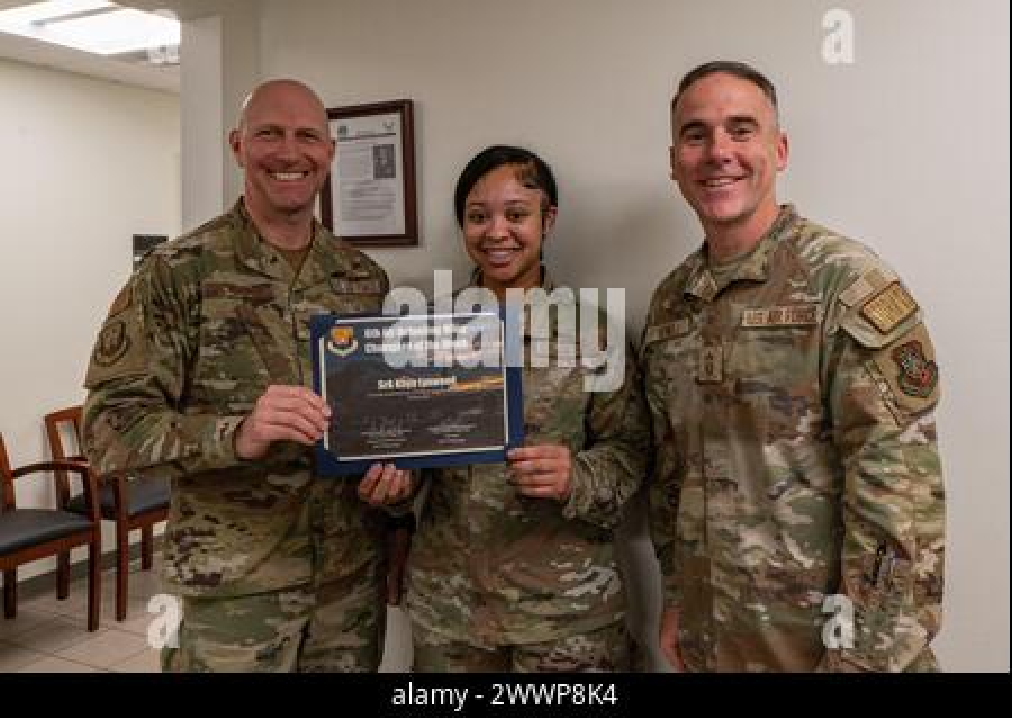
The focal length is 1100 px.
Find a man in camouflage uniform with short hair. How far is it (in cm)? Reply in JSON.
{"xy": [785, 419], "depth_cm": 160.5}
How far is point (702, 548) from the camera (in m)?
1.707
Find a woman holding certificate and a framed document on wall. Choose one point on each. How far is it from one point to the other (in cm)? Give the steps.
Woman holding certificate: pixel (547, 489), depth: about 169.0 cm
Framed document on wall: pixel (372, 174), depth: about 226.4 cm
Gap across the image: about 67.4 cm
Depth gap = 226.4 - 169.0 = 57.4 cm
Total distance = sqrt(gap across the image^2 + depth gap^2) = sqrt(67.4^2 + 57.4^2) = 88.5 cm
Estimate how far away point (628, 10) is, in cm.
196.6
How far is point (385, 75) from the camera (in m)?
2.233
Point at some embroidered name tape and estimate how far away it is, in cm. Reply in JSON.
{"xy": [781, 316], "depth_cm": 161.0}
